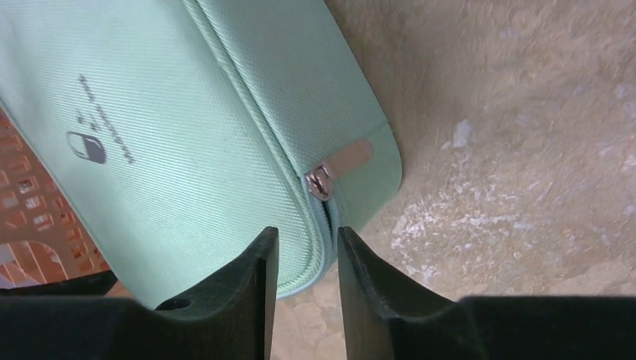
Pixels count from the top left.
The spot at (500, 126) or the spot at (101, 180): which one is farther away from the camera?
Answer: spot at (101, 180)
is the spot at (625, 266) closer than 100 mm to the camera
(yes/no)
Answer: No.
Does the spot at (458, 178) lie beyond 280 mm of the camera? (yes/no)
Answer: No.
